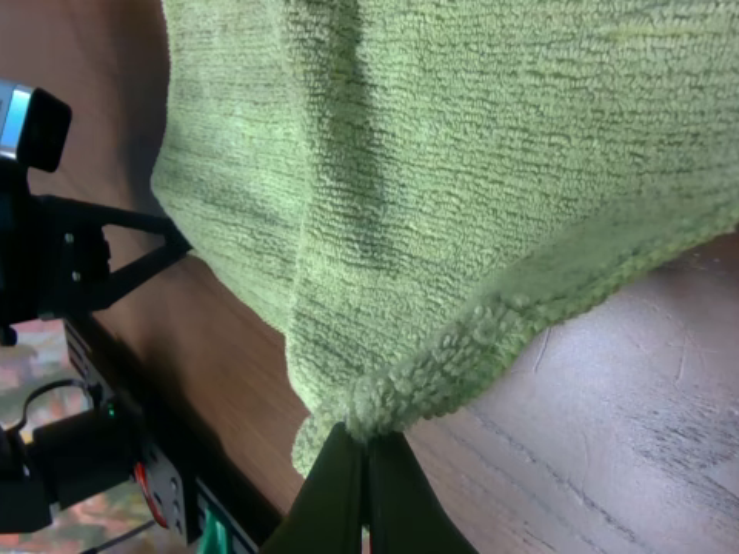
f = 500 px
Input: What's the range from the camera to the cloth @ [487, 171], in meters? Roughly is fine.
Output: approx. 0.13 meters
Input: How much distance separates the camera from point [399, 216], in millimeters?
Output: approx. 157 millimeters
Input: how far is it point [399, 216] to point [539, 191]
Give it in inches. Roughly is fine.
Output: approx. 2 inches
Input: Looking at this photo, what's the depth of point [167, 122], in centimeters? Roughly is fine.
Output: approx. 27 centimeters
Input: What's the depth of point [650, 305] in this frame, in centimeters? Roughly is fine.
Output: approx. 12 centimeters
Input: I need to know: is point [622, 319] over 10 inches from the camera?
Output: no
